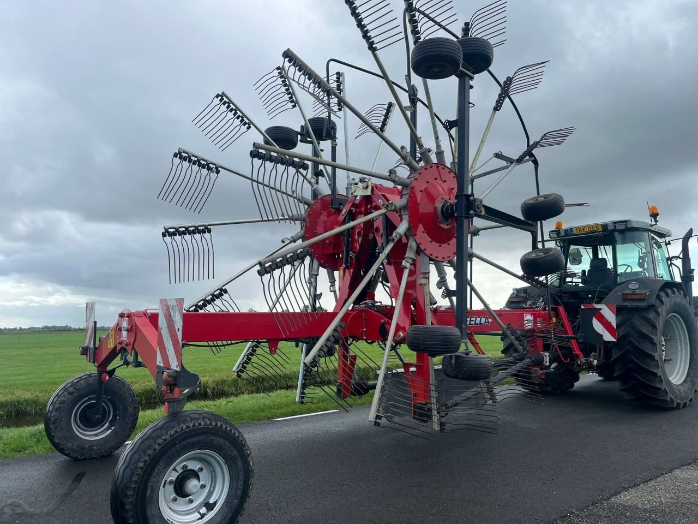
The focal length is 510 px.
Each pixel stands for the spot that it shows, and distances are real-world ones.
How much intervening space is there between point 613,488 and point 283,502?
7.95 ft

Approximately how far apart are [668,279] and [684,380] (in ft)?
5.65

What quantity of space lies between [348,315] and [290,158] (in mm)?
1593

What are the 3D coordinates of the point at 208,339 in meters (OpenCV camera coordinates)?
(-1.01, 0.55, 3.64)

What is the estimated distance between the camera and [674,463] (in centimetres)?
435

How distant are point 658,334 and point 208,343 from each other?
17.4ft

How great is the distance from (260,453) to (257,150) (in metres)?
2.69

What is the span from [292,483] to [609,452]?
294cm

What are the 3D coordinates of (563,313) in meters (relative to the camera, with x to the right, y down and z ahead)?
(2.84, 0.68, 6.73)

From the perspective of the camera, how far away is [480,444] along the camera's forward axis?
16.3 ft

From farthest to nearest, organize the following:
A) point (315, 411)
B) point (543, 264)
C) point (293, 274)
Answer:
point (315, 411), point (543, 264), point (293, 274)

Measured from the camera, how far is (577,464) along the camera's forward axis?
171 inches

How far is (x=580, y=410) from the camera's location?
6.55 m

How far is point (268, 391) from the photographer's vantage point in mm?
8617

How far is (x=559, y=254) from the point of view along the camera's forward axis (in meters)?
5.48

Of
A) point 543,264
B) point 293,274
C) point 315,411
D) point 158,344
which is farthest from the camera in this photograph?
point 315,411

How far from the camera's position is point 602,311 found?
6.36 metres

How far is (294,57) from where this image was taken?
515 centimetres

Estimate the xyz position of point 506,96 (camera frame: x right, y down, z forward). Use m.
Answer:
(1.79, -1.88, 5.81)

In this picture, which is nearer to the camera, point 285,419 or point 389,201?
point 389,201

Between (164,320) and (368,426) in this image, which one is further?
(368,426)

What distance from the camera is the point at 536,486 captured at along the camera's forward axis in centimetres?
382

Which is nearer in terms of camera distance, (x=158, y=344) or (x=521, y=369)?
(x=158, y=344)
